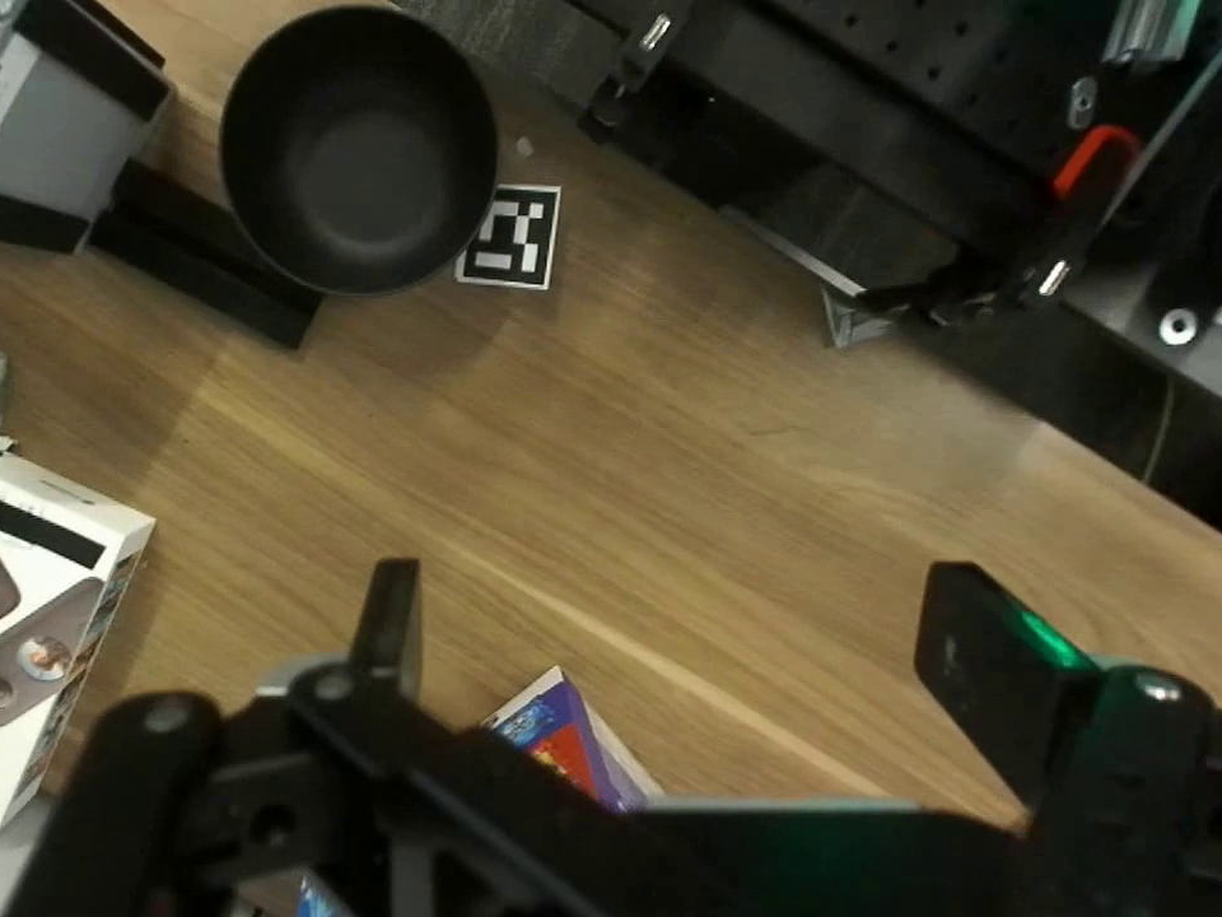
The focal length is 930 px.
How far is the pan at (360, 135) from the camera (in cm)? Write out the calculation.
Physical span ~ 17.2 cm
Edge pixels: (220, 151), (497, 151)
Apparent span = 497 - 220 = 277 px
Depth = focal length * physical span / apparent span = 930 * 17.2 / 277 = 57.7 cm
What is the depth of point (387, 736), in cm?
10.4
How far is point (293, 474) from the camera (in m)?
0.665
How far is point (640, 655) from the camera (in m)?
0.679
